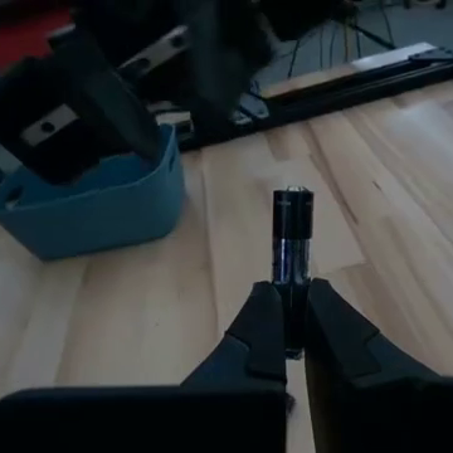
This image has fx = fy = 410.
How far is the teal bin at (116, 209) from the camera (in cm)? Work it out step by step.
Physical size ~ 19.1 cm
Edge pixels: (5, 228), (182, 175)
Size in pixels = sqrt((182 - 5)**2 + (228 - 175)**2) = 185 px
Depth = focal length * physical size / size in pixels = 410 * 19.1 / 185 = 42.3 cm
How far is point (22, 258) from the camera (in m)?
0.481
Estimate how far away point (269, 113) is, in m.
0.600
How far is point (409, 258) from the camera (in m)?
0.341
